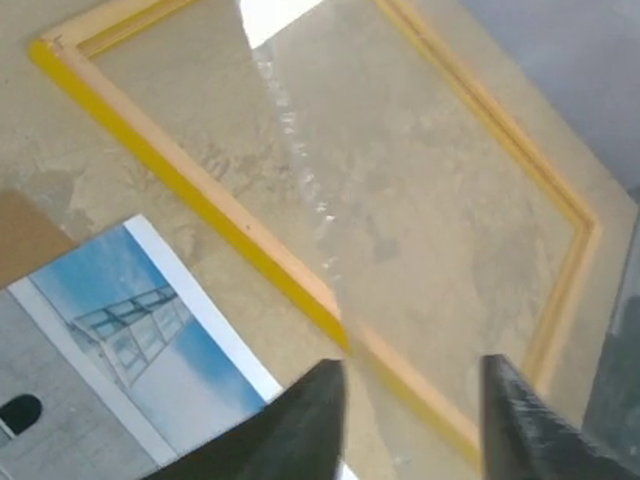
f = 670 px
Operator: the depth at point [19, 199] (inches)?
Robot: Point [19, 199] sits about 15.9 in away.
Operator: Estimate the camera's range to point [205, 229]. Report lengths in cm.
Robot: It's roughly 46.0 cm from the lens.
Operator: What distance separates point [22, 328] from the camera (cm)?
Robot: Its depth is about 37.4 cm.
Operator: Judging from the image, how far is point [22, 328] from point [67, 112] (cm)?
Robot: Approximately 14.2 cm.
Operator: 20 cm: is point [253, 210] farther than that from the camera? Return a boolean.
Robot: true
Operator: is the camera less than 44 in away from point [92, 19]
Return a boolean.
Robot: true
